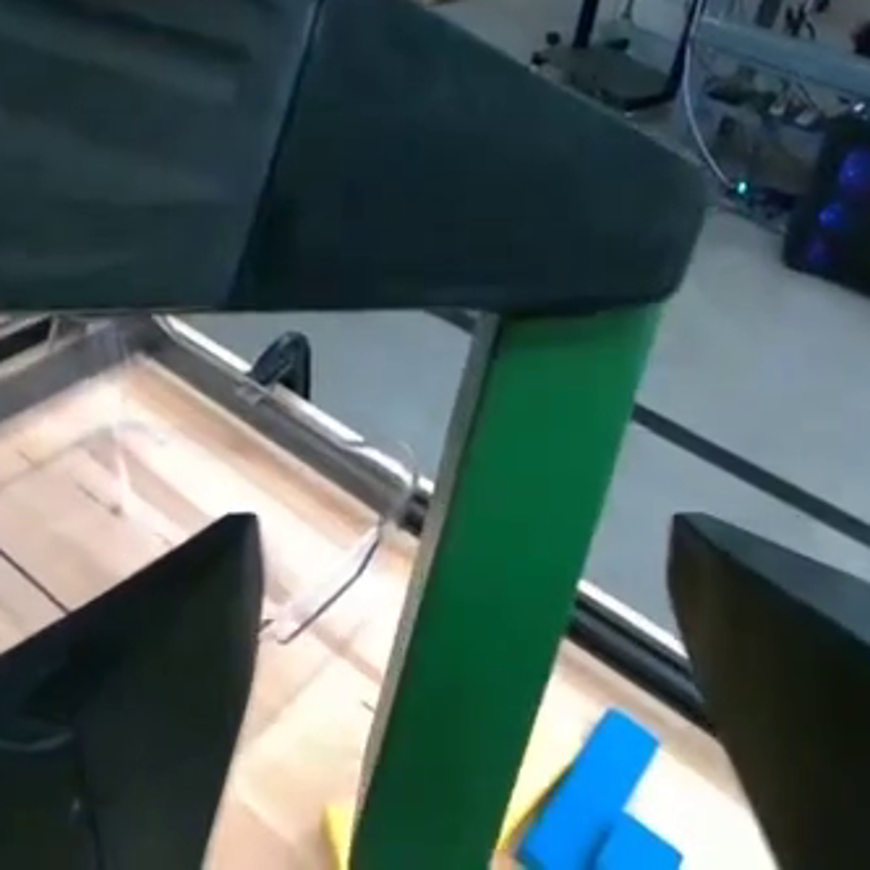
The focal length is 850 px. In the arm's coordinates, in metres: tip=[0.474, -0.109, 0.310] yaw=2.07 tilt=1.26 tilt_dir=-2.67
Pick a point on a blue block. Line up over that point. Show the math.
Blue block: pixel (576, 819)
Spot straight below the gripper: (481, 547)
Gap right in the picture: about 0.094 m
Gap up in the picture: about 0.109 m, ignoring height (the point only appears below the landing spot because of the viewpoint)
Picture right, in the arm's axes = (cos(yaw), sin(yaw)) = (cos(2.07), sin(2.07)) = (-0.479, 0.878)
Picture up, in the arm's axes = (-sin(yaw), cos(yaw)) = (-0.878, -0.479)
Move = gap right * picture right + gap up * picture up = 0.094 * (-0.479, 0.878) + 0.109 * (-0.878, -0.479) = (-0.141, 0.030) m
New position = tip + move = (0.474, -0.109) + (-0.141, 0.030) = (0.333, -0.079) m
Length of the move = sqrt((-0.141)^2 + 0.030^2) = 0.144 m
Lined up already (within 0.02 m)? 0.144 >= 0.02, so no
